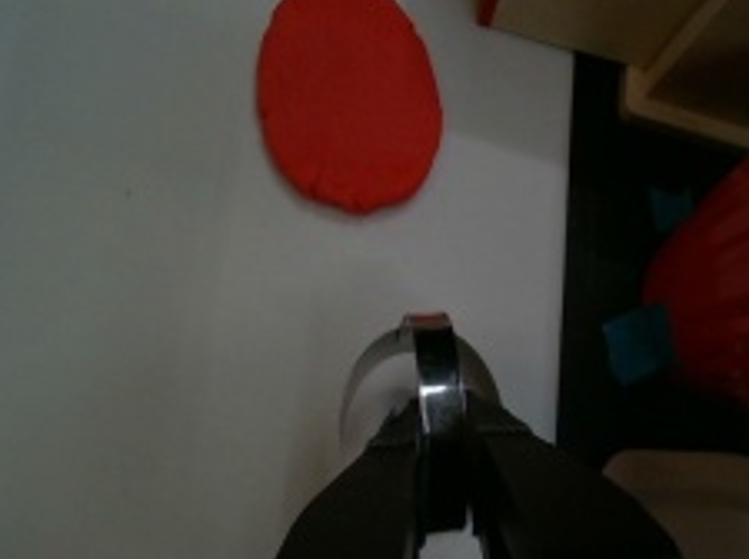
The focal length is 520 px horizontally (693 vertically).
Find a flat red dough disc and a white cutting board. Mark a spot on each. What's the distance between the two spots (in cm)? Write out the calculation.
Flat red dough disc: at (351, 98), depth ≈ 22.0 cm
White cutting board: at (191, 371), depth ≈ 20.8 cm
Difference in the image plane ≈ 10.7 cm
Depth difference = 22.0 − 20.8 = 1.2 cm
Total distance = √(difference in the image plane² + depth difference²) = √(10.7² + 1.2²) = 10.8 cm
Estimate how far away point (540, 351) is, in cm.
23.1
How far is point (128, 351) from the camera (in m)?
0.205
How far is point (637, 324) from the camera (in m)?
0.227
